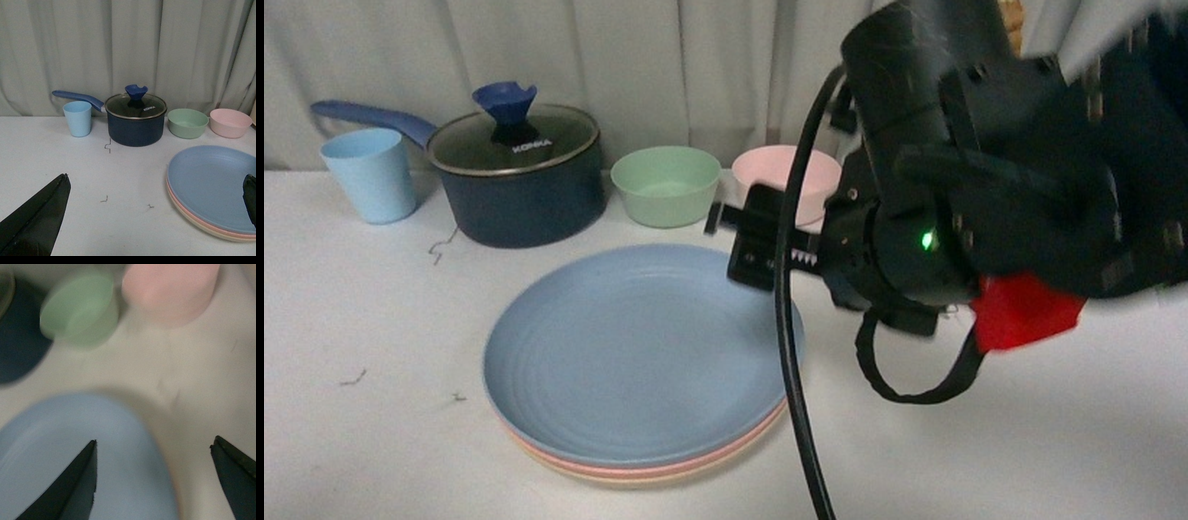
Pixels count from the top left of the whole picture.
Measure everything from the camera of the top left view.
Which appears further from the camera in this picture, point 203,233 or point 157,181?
point 157,181

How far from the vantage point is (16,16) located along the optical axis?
516mm

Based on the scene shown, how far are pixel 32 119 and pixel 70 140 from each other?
18.8 centimetres

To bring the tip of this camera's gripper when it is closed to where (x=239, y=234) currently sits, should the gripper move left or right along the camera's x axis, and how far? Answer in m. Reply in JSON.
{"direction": "right", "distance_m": 0.158}

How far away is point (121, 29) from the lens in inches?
20.94

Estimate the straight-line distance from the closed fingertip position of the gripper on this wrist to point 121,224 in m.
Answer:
0.300

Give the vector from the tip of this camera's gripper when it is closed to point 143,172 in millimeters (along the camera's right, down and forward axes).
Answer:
(23, 78, 377)

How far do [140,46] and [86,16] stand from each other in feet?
0.497

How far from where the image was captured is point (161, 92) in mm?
651

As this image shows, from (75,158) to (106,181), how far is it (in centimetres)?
11.5

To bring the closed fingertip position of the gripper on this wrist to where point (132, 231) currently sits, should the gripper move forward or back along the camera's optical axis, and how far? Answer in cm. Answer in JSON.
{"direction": "forward", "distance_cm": 25.2}

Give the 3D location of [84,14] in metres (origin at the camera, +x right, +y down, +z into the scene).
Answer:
(-0.106, -0.276, 0.522)

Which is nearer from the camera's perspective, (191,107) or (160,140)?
(160,140)

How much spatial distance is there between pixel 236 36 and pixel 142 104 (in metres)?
0.324

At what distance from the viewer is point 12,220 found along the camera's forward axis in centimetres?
7.0

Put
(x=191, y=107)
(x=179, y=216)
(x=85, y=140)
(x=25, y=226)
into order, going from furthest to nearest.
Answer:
(x=191, y=107)
(x=85, y=140)
(x=179, y=216)
(x=25, y=226)

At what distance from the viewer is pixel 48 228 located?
0.082 metres

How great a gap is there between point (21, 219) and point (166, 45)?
57.1 cm

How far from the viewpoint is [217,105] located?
689mm

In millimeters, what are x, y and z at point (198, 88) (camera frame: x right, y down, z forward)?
(220, -122, 657)

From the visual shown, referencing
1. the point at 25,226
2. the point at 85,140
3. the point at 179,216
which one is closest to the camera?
the point at 25,226

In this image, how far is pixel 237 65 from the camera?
611mm

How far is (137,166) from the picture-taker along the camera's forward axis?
19.59 inches

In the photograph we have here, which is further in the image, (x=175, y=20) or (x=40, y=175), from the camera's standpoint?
(x=175, y=20)

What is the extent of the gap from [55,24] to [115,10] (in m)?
0.151

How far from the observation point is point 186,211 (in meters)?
0.351

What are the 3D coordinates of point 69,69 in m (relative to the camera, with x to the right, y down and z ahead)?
(-0.160, -0.163, 0.593)
